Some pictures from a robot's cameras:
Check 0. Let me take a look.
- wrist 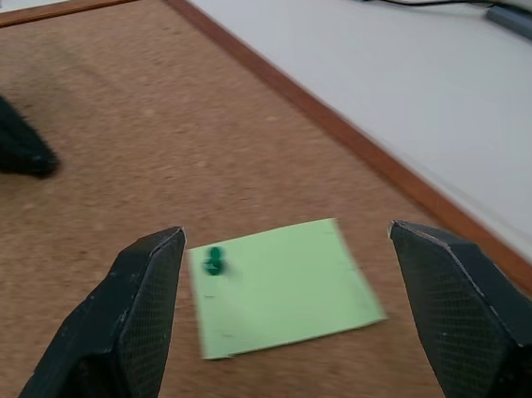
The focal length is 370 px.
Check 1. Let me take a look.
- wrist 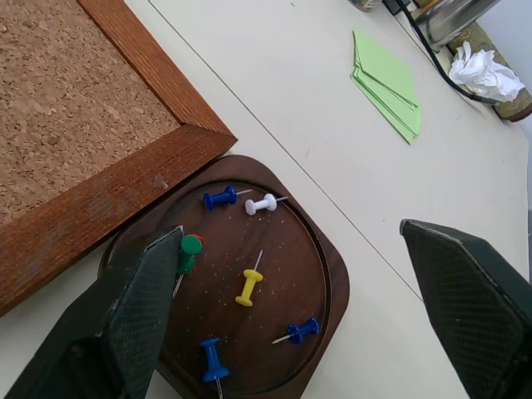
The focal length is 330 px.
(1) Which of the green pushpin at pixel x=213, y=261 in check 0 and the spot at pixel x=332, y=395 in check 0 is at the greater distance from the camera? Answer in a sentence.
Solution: The farther one is the green pushpin at pixel x=213, y=261 in check 0.
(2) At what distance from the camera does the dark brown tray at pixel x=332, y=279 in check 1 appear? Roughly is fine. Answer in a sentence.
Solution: I'd estimate 173 mm.
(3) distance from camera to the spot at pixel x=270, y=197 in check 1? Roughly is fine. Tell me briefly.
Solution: Depth: 166 mm.
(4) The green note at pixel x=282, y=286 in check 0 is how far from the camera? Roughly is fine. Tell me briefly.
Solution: Estimated at 157 mm.
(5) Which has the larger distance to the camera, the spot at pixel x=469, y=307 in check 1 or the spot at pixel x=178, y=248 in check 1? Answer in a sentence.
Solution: The spot at pixel x=178, y=248 in check 1 is more distant.
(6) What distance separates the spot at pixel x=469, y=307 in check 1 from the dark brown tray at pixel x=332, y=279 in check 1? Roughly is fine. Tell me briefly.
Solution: Approximately 107 mm.
